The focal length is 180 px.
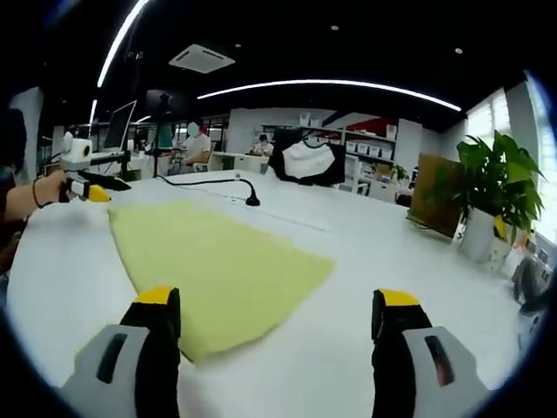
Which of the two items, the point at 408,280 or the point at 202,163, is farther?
the point at 202,163

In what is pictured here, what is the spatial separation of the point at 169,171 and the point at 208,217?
2.210m

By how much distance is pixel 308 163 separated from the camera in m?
1.038

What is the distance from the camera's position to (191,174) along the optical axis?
844mm

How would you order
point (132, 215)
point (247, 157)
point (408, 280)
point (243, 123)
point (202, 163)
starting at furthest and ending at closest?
point (243, 123)
point (247, 157)
point (202, 163)
point (132, 215)
point (408, 280)

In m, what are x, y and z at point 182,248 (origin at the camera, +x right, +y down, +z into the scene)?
(-0.131, 0.056, 0.228)

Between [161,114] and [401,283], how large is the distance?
2.260m

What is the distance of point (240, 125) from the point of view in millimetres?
5894

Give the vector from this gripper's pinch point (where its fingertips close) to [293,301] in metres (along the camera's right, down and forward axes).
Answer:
(0.007, 0.040, 0.043)

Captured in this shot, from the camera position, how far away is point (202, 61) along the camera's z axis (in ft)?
7.451

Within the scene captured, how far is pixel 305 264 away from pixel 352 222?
254 millimetres

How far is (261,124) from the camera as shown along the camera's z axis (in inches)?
219.85

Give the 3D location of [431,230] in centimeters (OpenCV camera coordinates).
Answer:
(52.4, 7.4, 45.4)

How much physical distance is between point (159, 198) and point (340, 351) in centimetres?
51.3

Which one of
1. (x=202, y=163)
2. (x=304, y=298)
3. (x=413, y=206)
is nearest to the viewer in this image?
(x=304, y=298)

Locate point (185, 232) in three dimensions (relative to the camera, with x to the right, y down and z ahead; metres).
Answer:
(-0.147, 0.040, 0.272)

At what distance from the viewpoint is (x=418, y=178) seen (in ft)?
1.695

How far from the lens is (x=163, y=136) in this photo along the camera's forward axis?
1.581m

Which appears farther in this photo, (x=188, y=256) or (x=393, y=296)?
(x=188, y=256)

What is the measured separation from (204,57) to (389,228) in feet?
11.451

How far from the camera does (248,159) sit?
11.392ft

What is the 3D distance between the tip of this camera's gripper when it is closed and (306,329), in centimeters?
5.5

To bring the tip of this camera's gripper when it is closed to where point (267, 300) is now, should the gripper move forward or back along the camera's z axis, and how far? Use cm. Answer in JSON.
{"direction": "forward", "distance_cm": 3.9}

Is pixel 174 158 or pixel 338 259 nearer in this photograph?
pixel 338 259

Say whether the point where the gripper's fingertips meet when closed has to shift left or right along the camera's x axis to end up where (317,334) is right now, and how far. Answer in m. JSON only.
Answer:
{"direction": "right", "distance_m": 0.025}

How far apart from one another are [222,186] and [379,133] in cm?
495.8

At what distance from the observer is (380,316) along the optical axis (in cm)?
7.2
